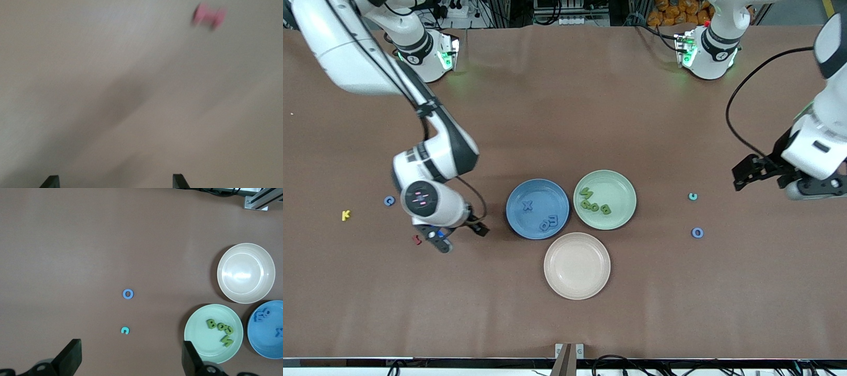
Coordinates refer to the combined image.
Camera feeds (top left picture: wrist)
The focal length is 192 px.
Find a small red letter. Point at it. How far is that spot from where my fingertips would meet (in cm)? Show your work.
Where the fingertips would meet: pixel (116, 176), depth ≈ 16.4 cm
Small red letter: pixel (208, 15), depth ≈ 21.1 cm
Forward = object depth - fingertip depth = 21.1 - 16.4 = 4.7 cm
Right of the fingertips ≈ 10.0 cm
Down from the fingertips ≈ -16.1 cm
Total distance = √(forward² + right² + down²) = √(4.7² + 10.0² + (-16.1)²) = 19.5 cm
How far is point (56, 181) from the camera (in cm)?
14.2
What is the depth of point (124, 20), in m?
0.204
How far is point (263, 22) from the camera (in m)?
0.219
